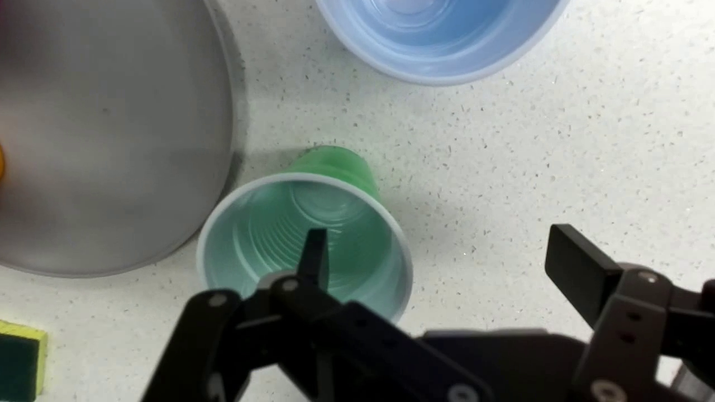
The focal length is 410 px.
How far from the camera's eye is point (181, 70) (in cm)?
25.5

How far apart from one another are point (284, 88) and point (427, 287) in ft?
0.574

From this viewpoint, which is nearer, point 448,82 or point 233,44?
point 448,82

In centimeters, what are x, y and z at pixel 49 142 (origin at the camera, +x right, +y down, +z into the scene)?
(-20.8, -4.0, 27.5)

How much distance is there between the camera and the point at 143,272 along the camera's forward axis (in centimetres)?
31.2

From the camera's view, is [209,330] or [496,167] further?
[496,167]

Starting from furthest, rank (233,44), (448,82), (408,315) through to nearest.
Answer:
(408,315) → (233,44) → (448,82)

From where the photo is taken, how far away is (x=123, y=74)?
25.8cm

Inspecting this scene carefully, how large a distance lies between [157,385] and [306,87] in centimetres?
20.9

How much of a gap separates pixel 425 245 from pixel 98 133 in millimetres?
234

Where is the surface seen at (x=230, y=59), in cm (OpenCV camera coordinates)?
(-8.0, -8.8, 25.4)

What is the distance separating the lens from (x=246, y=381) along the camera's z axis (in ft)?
0.382

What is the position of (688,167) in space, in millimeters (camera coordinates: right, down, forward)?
(215, -22, 269)

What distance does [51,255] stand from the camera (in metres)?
0.305

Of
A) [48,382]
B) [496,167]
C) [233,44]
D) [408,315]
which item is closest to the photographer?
[233,44]

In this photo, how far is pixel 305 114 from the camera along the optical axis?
0.872ft

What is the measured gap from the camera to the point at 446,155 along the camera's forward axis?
10.68 inches

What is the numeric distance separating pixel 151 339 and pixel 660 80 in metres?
0.408

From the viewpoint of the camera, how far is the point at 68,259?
30.5 cm

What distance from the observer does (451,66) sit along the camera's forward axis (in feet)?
0.537

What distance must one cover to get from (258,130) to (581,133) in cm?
20.9
